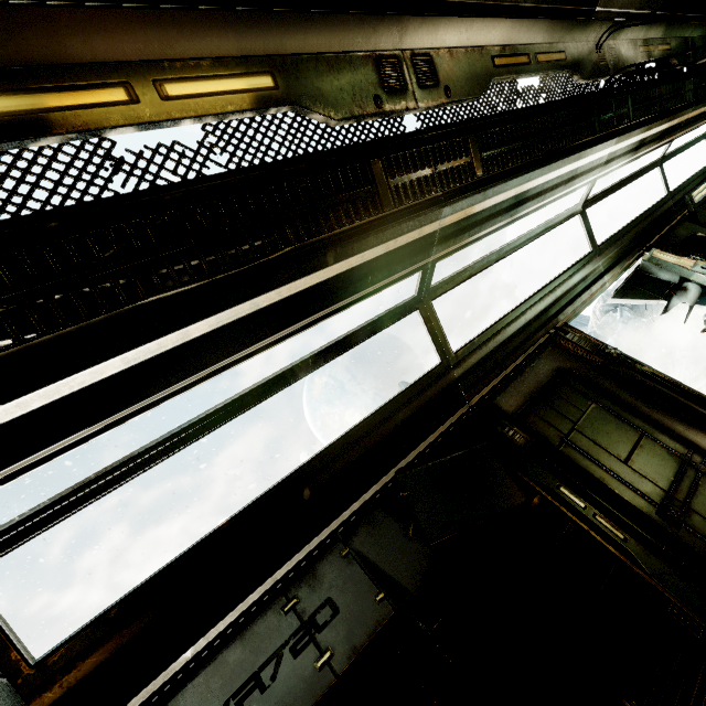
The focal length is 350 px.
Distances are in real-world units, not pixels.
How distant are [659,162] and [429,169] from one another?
7.29 m

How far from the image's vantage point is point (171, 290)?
172 cm

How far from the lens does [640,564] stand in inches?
107

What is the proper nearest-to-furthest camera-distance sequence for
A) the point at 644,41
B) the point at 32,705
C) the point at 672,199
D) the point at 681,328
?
the point at 32,705 < the point at 644,41 < the point at 672,199 < the point at 681,328

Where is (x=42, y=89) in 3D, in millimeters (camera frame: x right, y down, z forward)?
(-1260, -1068, 1433)

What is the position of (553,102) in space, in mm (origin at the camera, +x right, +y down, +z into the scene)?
(2036, -2552, 3590)

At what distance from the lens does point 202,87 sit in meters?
1.77

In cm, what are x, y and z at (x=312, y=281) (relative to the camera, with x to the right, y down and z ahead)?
(-26, -46, 228)

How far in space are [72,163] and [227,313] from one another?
3.00 feet

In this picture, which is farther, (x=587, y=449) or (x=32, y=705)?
(x=587, y=449)

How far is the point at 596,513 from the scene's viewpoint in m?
2.98

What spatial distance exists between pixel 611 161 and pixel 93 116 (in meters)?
6.10

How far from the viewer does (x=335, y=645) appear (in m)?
2.29

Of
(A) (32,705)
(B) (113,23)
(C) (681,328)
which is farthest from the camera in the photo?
(C) (681,328)

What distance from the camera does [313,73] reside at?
211 cm

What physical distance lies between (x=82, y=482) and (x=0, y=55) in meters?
1.97

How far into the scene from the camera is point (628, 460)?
3.38 metres

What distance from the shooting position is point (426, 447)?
330cm

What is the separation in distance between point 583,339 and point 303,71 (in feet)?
13.5

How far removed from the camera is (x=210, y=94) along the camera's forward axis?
1787mm

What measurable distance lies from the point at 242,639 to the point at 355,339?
2.23 m

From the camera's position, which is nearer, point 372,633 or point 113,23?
point 113,23

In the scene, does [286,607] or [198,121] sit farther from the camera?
[286,607]
